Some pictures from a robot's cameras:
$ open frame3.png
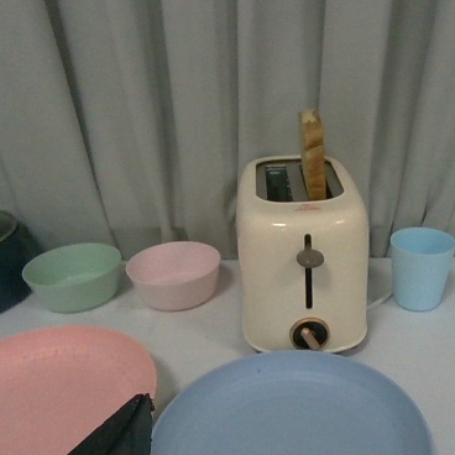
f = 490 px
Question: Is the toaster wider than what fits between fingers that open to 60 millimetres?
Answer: yep

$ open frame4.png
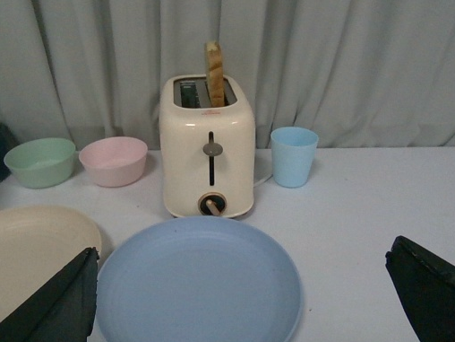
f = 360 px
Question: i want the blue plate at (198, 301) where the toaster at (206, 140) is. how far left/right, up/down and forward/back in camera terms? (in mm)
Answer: right 10 millimetres, up 184 millimetres, forward 53 millimetres

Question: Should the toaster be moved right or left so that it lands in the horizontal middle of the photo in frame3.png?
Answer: left

